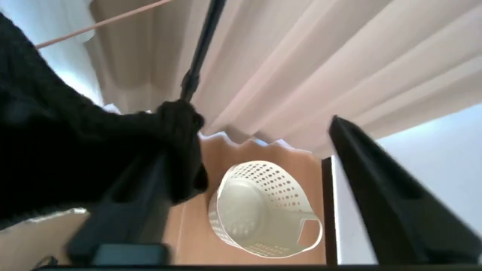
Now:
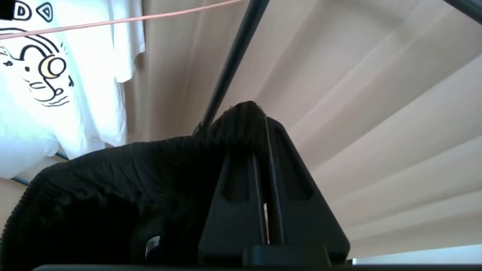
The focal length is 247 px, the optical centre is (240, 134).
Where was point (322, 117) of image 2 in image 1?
[295, 41]
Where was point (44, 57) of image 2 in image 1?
out of view
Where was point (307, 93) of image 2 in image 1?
[278, 19]
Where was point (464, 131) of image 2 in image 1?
[423, 31]
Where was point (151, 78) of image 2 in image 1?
[110, 33]
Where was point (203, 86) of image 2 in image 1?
[169, 31]
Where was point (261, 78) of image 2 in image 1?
[229, 11]
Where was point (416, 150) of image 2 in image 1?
[382, 55]
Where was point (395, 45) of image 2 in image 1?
out of view
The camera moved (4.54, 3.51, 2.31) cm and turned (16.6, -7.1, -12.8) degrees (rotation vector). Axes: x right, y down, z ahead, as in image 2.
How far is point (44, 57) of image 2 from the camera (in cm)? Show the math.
In image 1: out of view, so can't triangulate
Estimated depth ≈ 48.4 cm
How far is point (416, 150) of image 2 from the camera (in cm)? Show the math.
In image 1: (382, 55)
Lens distortion: small
With the camera's turn undone = (382, 55) rotated by (-16.6, 7.1, 12.8) degrees = (428, 163)
Shift in y = 163 - 150 = 13 px
Pixels from centre = 163 - 134 = 29 px
Depth = (focal length · move down - pixels from centre · move ahead) / shift = (247 · 3.51 - 29 · 2.31) / 13 = (866.97 - 66.99) / 13 = 799.98 / 13 = 61.5 cm
